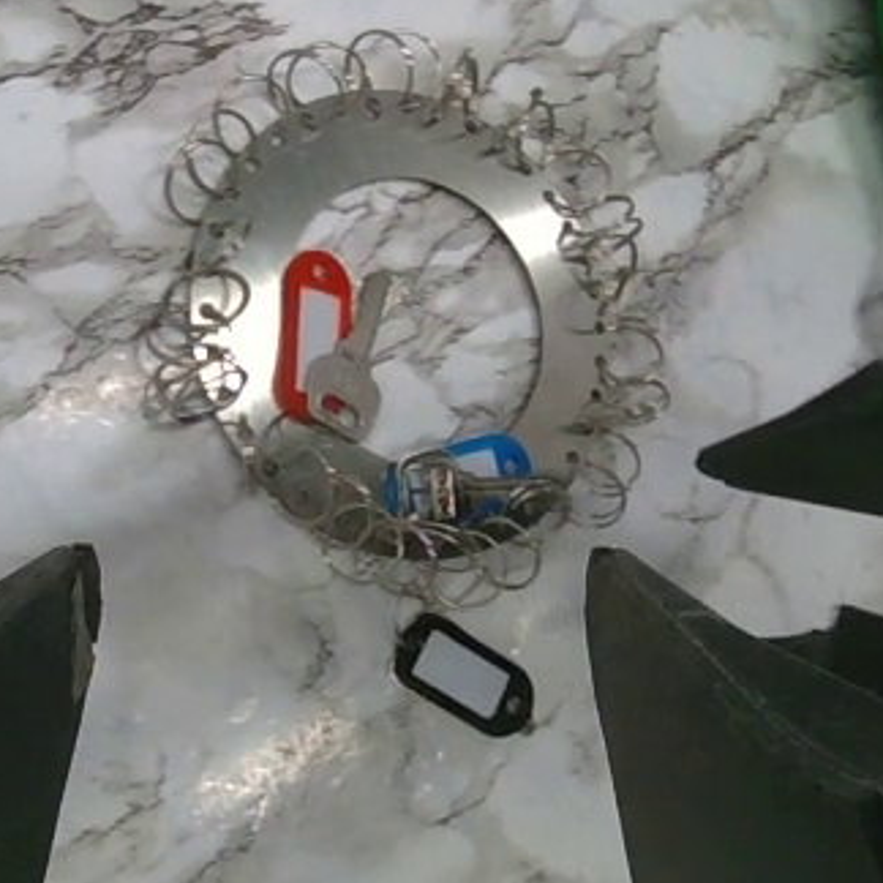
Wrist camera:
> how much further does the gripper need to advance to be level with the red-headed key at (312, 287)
~0.143 meters
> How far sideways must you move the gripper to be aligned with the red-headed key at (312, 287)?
left 0.014 meters
